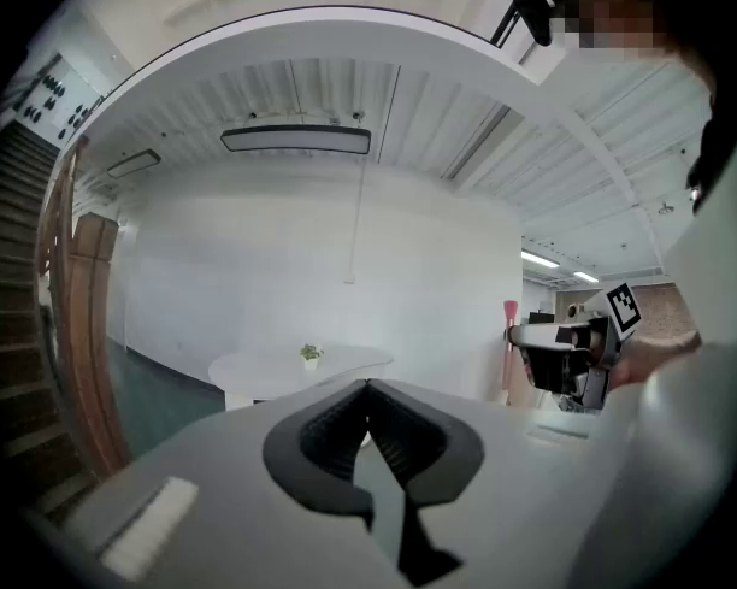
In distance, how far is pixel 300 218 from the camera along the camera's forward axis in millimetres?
1632

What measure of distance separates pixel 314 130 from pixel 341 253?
1.029 m

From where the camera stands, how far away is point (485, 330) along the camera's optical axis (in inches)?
69.66

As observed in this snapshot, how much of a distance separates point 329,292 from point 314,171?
1.308 meters

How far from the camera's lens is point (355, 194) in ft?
5.580

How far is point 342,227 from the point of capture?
1.669 meters

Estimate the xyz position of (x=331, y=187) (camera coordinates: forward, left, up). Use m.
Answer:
(1.680, 0.377, 1.101)

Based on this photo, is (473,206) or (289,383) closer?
(289,383)

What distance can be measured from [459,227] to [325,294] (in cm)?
158.3

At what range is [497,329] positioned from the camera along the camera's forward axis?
1790 mm

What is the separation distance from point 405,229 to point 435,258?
420 millimetres

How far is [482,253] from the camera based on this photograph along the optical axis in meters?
1.814

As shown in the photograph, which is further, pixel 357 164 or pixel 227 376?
pixel 357 164

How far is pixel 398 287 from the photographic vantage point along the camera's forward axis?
1.689 m

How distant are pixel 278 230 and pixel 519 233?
288.5 cm

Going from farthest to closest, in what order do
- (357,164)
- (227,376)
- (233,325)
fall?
(357,164) → (233,325) → (227,376)

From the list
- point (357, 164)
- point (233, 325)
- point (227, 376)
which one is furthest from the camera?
point (357, 164)

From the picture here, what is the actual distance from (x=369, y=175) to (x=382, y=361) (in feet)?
5.978

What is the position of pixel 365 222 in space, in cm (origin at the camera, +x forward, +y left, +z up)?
(169.3, 3.0, 70.6)

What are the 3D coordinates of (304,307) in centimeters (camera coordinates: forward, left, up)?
(159.1, 58.4, -12.1)

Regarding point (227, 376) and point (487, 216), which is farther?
point (487, 216)

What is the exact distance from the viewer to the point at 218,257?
1.527 metres

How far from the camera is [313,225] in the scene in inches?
64.62
